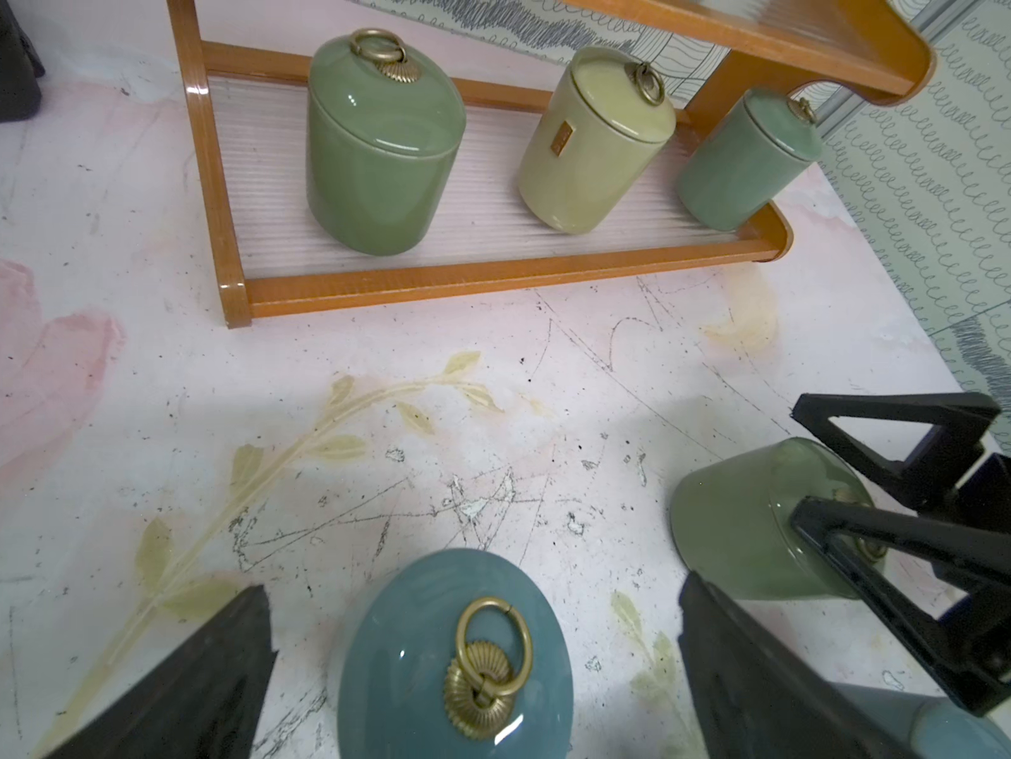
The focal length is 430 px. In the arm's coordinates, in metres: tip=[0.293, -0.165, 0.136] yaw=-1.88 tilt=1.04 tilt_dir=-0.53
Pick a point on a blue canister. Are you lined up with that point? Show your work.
Blue canister: pixel (451, 665)
Going straight down, the gripper lands at: (435, 616)
Offset right in the picture: about 0.004 m
Offset up in the picture: about -0.011 m
Picture right, in the arm's axes = (cos(yaw), sin(yaw)) = (cos(-1.88), sin(-1.88)) = (-0.304, -0.953)
Picture up, in the arm's axes = (-sin(yaw), cos(yaw)) = (0.953, -0.304)
Move = offset right * picture right + offset up * picture up = 0.004 * (-0.304, -0.953) + (-0.011) * (0.953, -0.304) = (-0.012, 0.000) m
Target = tip + move = (0.293, -0.165) + (-0.012, 0.000) = (0.281, -0.165) m
Distance to move = sqrt((-0.012)^2 + 0.000^2) = 0.012 m
Lined up (within 0.02 m)? 0.012 < 0.02, so yes
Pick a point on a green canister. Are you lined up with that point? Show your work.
Green canister: pixel (762, 143)
Going straight down, the gripper lands at: (435, 616)
Offset right in the picture: about 0.247 m
Offset up in the picture: about 0.313 m
Picture right, in the arm's axes = (cos(yaw), sin(yaw)) = (cos(-1.88), sin(-1.88)) = (-0.304, -0.953)
Picture up, in the arm's axes = (-sin(yaw), cos(yaw)) = (0.953, -0.304)
Move = offset right * picture right + offset up * picture up = 0.247 * (-0.304, -0.953) + 0.313 * (0.953, -0.304) = (0.223, -0.331) m
Target = tip + move = (0.293, -0.165) + (0.223, -0.331) = (0.516, -0.496) m
Distance to move = sqrt(0.223^2 + (-0.331)^2) = 0.399 m
Lined up (within 0.02 m)? 0.399 >= 0.02, so no
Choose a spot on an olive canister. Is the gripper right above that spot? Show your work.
Olive canister: pixel (383, 112)
Going straight down, the gripper lands at: (435, 616)
Offset right in the picture: about -0.039 m
Offset up in the picture: about 0.182 m
Picture right, in the arm's axes = (cos(yaw), sin(yaw)) = (cos(-1.88), sin(-1.88)) = (-0.304, -0.953)
Picture up, in the arm's axes = (-sin(yaw), cos(yaw)) = (0.953, -0.304)
Move = offset right * picture right + offset up * picture up = -0.039 * (-0.304, -0.953) + 0.182 * (0.953, -0.304) = (0.185, -0.018) m
Target = tip + move = (0.293, -0.165) + (0.185, -0.018) = (0.478, -0.183) m
Distance to move = sqrt(0.185^2 + (-0.018)^2) = 0.186 m
Lined up (within 0.02 m)? 0.186 >= 0.02, so no
